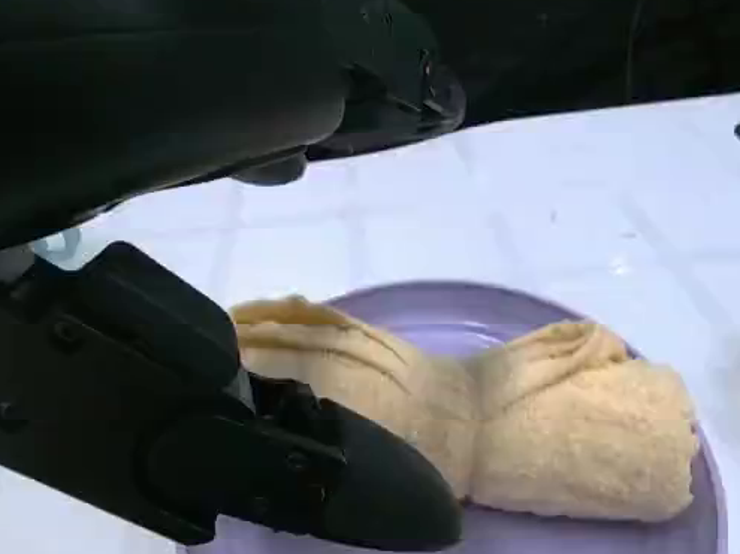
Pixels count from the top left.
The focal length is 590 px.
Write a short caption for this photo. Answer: Robot gripper reaching over a tabletop
Which is closer to the camera if you compare the spot at [432, 290] and the spot at [591, 502]? Tell me briefly. Answer: The spot at [591, 502].
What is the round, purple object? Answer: A plate
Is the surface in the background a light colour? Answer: Yes, the surface is white or very pale.
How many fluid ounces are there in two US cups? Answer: There are 16 US fluid ounces in two US cups.
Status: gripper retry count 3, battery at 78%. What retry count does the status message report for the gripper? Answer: The status message reports a retry count of 3.
